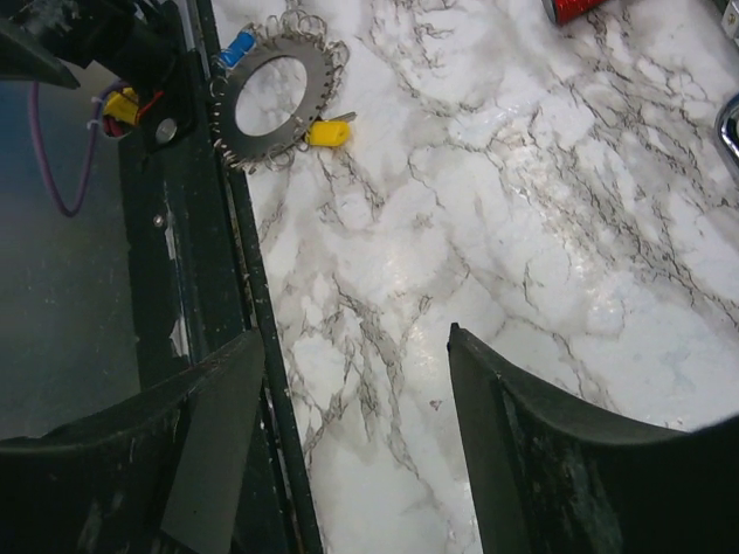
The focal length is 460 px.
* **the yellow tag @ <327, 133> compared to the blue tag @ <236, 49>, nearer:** The yellow tag
